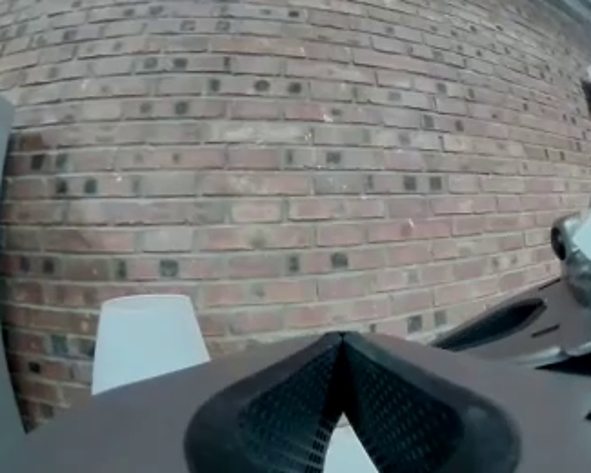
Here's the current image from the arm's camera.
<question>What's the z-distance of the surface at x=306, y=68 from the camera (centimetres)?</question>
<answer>roughly 60.5 cm</answer>
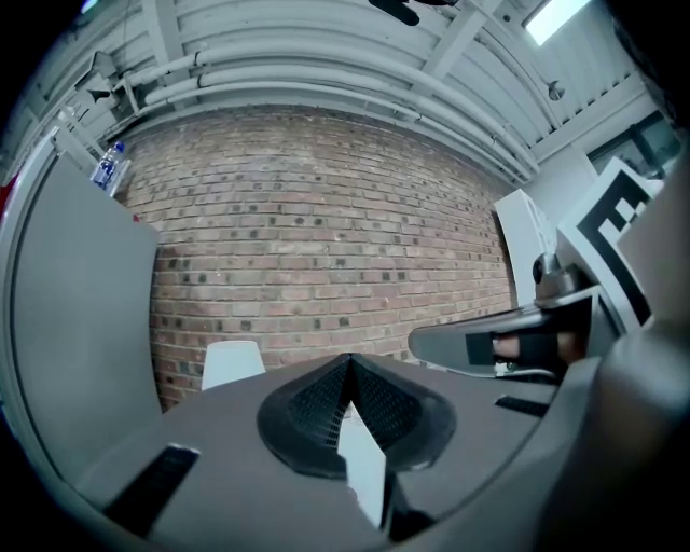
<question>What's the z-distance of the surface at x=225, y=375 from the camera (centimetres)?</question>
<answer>roughly 32.0 cm</answer>
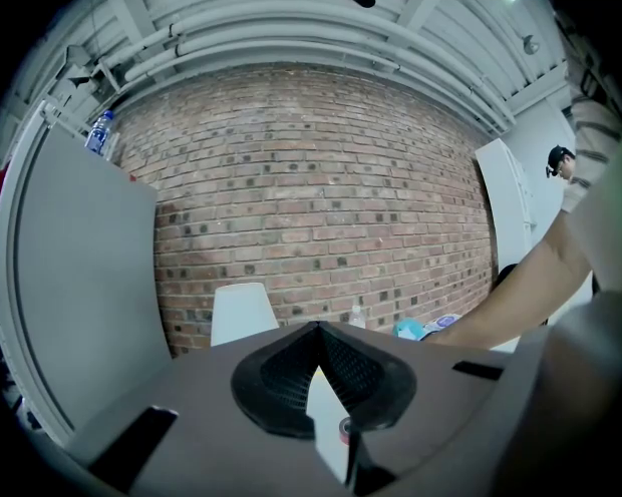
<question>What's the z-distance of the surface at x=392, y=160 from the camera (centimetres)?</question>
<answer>roughly 66.2 cm</answer>
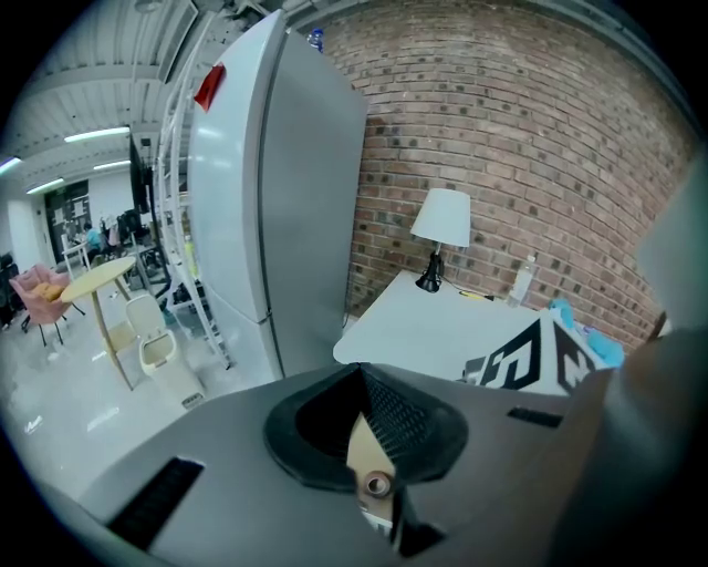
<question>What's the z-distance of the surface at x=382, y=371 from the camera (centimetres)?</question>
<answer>roughly 9.4 cm</answer>
